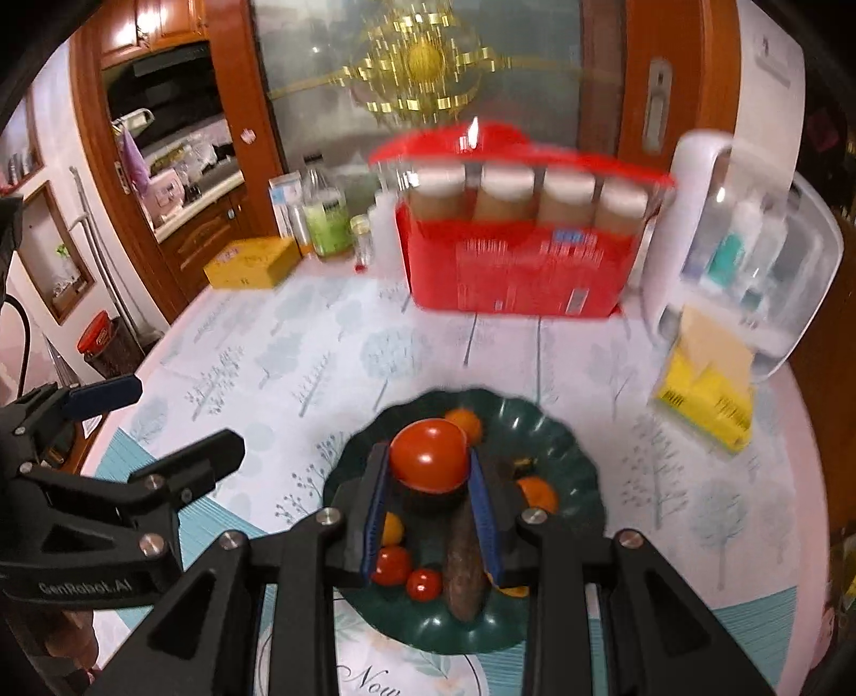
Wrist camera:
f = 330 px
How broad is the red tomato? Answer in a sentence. To fit around the red tomato, the fingers should spread 0.027 m.
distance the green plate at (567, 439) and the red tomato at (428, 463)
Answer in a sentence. The straight-line distance between the green plate and the red tomato is 0.213 m.
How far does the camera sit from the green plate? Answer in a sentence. In this image, the depth of the green plate is roughly 0.272 m.
